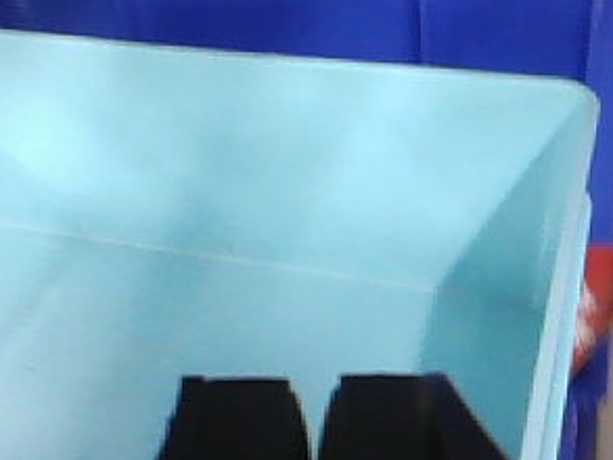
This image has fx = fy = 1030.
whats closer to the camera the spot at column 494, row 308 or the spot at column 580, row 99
The spot at column 580, row 99.
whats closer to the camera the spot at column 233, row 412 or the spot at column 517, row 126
The spot at column 233, row 412.
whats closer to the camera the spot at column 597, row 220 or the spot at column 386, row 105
The spot at column 386, row 105.
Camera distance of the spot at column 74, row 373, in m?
0.412 meters.
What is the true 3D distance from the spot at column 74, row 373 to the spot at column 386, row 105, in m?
0.161 meters.
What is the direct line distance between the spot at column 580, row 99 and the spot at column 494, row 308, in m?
0.099 meters.
